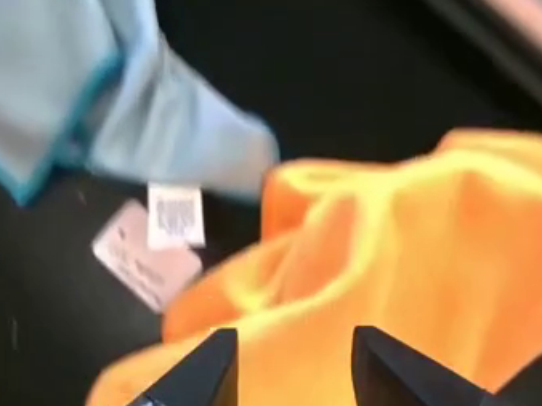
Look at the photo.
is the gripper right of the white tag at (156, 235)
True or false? True.
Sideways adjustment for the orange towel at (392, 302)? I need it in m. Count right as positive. 0.042
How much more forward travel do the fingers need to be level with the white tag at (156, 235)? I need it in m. 0.131
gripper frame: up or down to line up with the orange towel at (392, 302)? down
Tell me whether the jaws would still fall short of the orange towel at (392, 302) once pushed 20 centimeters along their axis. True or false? False.
